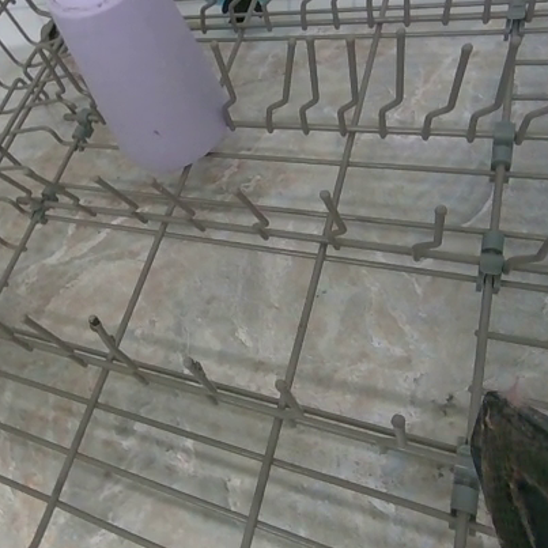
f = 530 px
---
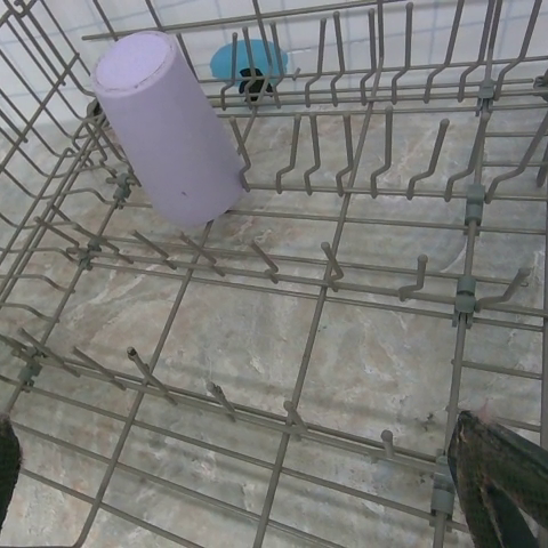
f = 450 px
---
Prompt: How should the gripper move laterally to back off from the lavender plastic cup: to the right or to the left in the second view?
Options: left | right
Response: right

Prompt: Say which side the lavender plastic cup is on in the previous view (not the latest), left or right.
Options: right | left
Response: left

